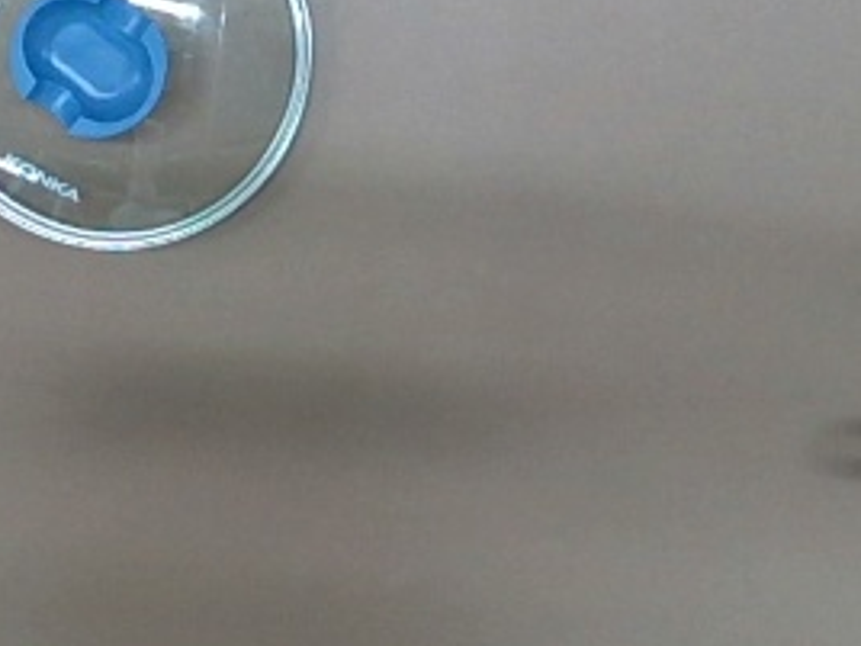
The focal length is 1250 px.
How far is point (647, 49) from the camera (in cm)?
53.2
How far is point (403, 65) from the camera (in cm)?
53.5
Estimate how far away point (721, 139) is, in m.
0.54
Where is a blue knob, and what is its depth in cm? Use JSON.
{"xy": [110, 43], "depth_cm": 48.1}
